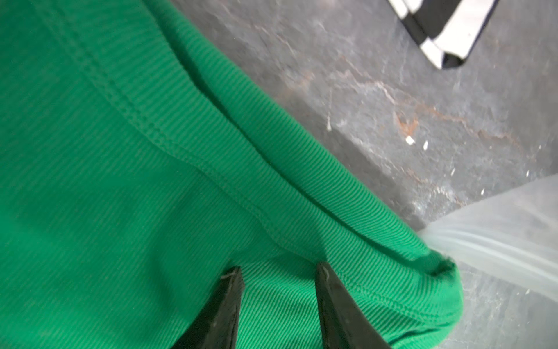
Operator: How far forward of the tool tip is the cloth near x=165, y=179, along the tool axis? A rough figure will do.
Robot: 1 cm
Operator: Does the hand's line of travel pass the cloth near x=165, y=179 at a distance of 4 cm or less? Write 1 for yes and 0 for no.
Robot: 0
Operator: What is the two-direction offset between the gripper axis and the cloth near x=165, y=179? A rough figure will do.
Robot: left by 5 cm and up by 5 cm
